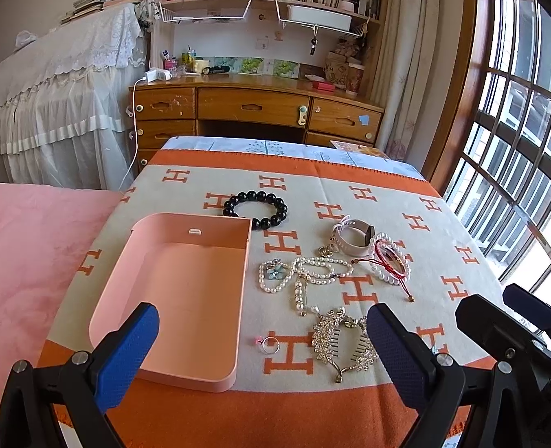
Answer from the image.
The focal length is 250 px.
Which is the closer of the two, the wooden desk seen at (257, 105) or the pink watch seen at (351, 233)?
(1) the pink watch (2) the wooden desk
(1) the pink watch
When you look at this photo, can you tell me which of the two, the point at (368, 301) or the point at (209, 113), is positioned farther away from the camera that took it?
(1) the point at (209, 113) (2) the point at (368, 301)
(1) the point at (209, 113)
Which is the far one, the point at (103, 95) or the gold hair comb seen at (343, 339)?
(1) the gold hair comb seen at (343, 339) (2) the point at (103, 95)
(2) the point at (103, 95)
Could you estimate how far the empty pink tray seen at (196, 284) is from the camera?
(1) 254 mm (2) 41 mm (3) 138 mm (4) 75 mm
(1) 254 mm
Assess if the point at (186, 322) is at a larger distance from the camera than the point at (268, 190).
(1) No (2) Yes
(1) No
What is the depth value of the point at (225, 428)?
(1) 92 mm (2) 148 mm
(2) 148 mm
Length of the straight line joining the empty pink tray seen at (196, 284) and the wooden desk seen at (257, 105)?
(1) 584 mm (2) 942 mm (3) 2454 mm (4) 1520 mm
(2) 942 mm
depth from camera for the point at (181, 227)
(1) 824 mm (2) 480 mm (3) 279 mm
(3) 279 mm
